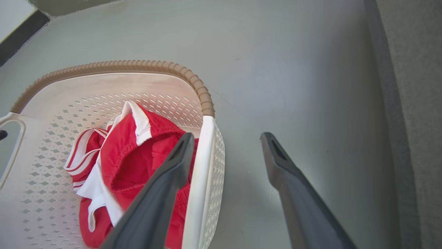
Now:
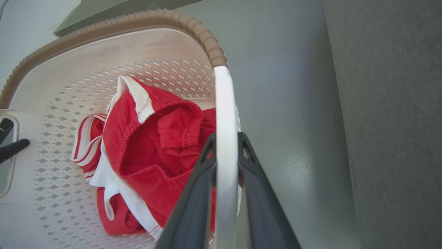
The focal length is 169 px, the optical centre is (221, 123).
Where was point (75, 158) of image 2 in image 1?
[68, 167]
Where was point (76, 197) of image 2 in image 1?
[60, 205]
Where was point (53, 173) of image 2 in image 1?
[44, 178]
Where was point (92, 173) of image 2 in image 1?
[81, 183]
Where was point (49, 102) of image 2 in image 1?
[57, 112]
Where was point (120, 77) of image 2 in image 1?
[126, 102]
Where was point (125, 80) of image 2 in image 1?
[130, 105]
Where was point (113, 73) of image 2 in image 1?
[121, 97]
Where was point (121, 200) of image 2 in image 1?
[105, 213]
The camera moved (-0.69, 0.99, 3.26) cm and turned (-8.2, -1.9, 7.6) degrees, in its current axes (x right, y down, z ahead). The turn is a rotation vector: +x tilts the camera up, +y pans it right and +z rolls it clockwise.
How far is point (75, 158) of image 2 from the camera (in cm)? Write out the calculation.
Match in image 1: (68, 167)
Lens distortion: too large to triangulate
Estimated depth: about 25.5 cm
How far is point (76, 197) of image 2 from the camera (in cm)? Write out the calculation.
Match in image 1: (60, 205)
Lens distortion: too large to triangulate
Estimated depth: about 24.7 cm
